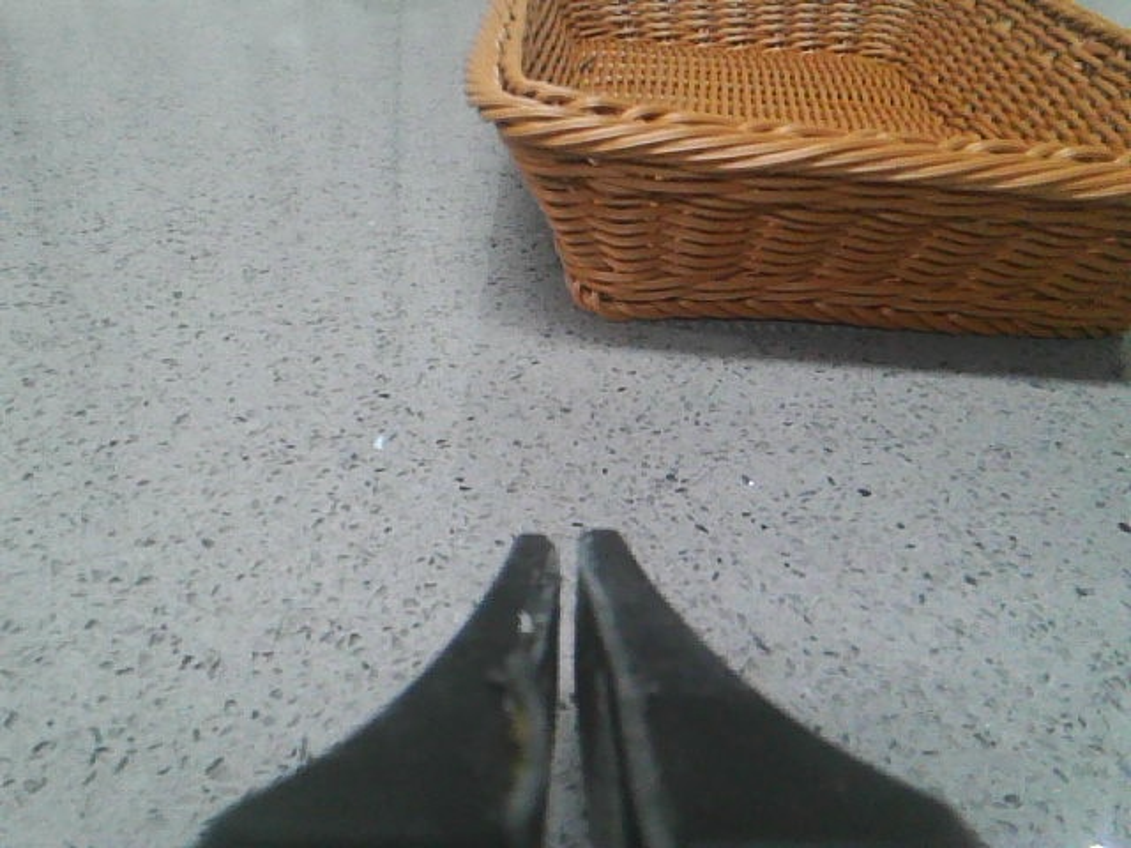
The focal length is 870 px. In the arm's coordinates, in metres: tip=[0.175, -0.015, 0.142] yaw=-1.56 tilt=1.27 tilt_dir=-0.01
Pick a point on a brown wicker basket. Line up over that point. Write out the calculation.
Brown wicker basket: pixel (831, 168)
Spot straight below the gripper: (534, 785)
Error right in the image ≈ 0.058 m
Error up in the image ≈ 0.115 m
Image right, in the arm's axes = (cos(yaw), sin(yaw)) = (cos(-1.56), sin(-1.56)) = (0.011, -1.000)
Image up, in the arm's axes = (-sin(yaw), cos(yaw)) = (1.000, 0.011)
Move = error right × image right + error up × image up = 0.058 × (0.011, -1.000) + 0.115 × (1.000, 0.011) = (0.116, -0.057) m
Target = tip + move = (0.175, -0.015) + (0.116, -0.057) = (0.291, -0.072) m
Distance to move = √(0.116² + (-0.057)²) = 0.129 m
Lined up already (within 0.02 m)? 0.129 ≥ 0.02, so no
